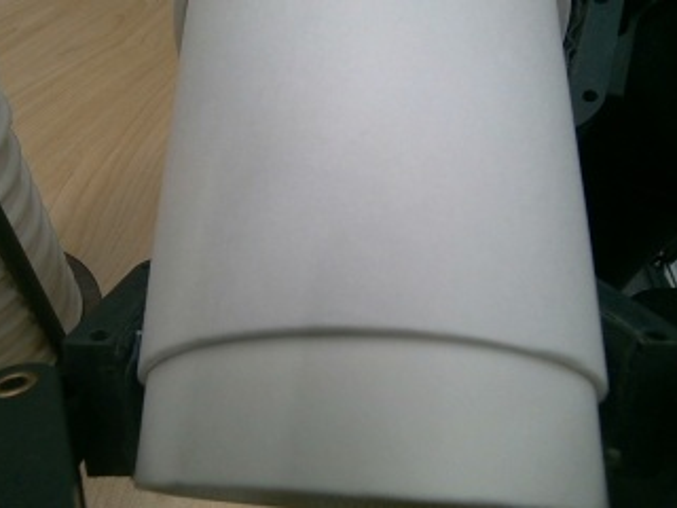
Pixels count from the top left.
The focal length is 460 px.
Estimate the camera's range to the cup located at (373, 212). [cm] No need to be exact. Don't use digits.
five centimetres
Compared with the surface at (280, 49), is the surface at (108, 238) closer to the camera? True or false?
false
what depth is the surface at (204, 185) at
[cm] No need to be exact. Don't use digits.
six centimetres
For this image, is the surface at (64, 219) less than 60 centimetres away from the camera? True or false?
true
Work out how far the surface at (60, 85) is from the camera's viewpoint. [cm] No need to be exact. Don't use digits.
thirty-four centimetres
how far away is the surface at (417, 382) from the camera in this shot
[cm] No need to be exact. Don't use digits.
five centimetres
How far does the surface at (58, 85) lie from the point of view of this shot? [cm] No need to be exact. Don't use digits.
thirty-four centimetres
